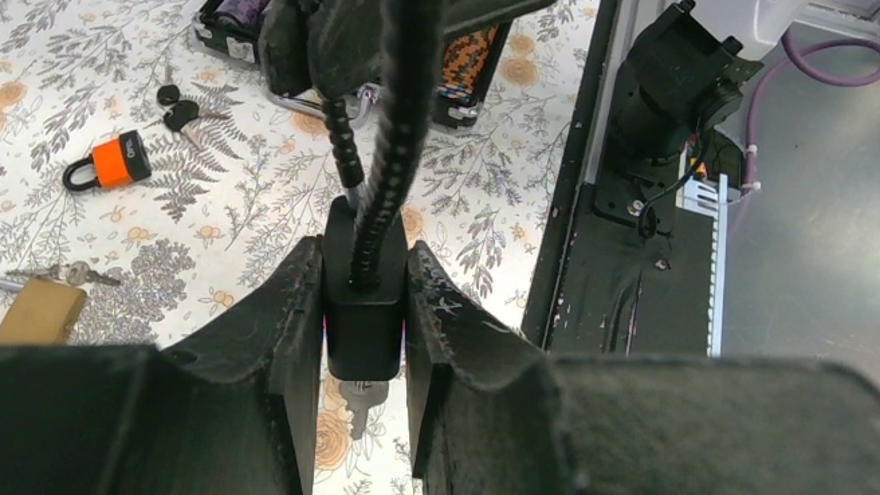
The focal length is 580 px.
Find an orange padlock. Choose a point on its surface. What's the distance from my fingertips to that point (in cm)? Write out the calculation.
Where the fingertips would meet: at (363, 252), depth ≈ 14.9 cm
Orange padlock: at (118, 158), depth ≈ 49.8 cm
Ahead = object depth - fingertip depth = 49.8 - 14.9 = 34.9 cm
Right of the fingertips ≈ -21.7 cm
Down from the fingertips ≈ -3.6 cm
Total distance = √(ahead² + right² + down²) = √(34.9² + (-21.7)² + (-3.6)²) = 41.3 cm
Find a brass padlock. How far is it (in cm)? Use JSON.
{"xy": [43, 313], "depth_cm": 42.9}
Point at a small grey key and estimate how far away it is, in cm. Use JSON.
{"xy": [82, 274], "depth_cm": 46.1}
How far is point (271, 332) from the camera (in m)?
0.09
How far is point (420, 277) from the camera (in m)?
0.11
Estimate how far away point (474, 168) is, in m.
0.54
